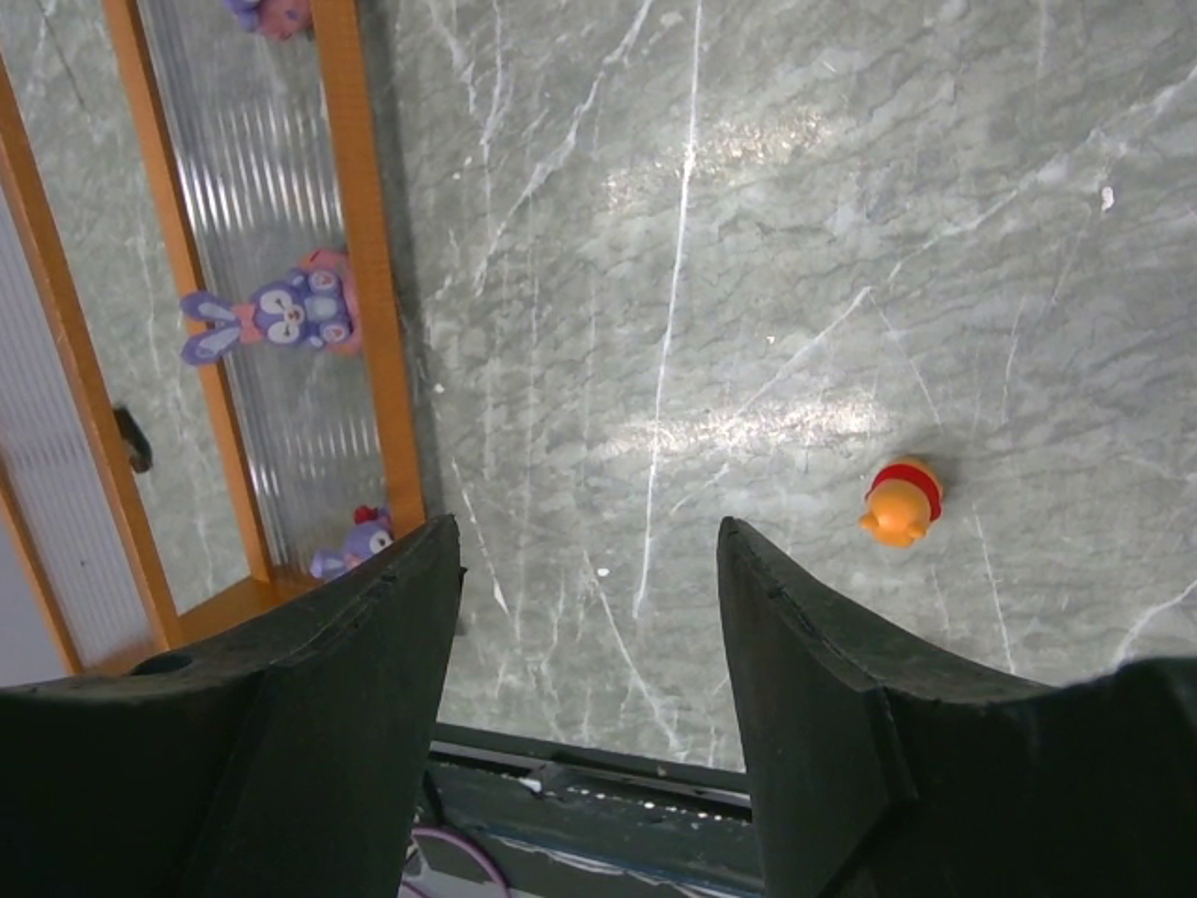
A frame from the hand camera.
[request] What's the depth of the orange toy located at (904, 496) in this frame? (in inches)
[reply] ~11 inches
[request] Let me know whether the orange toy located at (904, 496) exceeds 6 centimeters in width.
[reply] No
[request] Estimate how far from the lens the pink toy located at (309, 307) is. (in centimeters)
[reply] ~41 centimeters
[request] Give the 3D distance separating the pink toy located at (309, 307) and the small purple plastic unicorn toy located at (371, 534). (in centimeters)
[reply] ~14 centimeters
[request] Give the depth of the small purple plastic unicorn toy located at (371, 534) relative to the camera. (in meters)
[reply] ~0.45 meters
